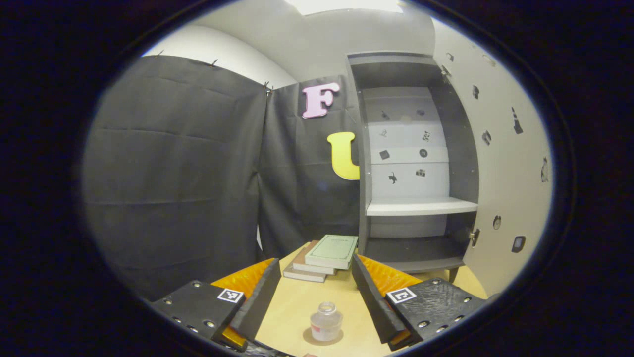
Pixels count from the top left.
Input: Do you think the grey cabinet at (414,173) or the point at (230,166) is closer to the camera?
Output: grey cabinet at (414,173)
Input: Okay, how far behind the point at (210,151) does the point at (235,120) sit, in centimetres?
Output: 15.9
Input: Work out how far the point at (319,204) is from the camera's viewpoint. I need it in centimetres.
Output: 93.4
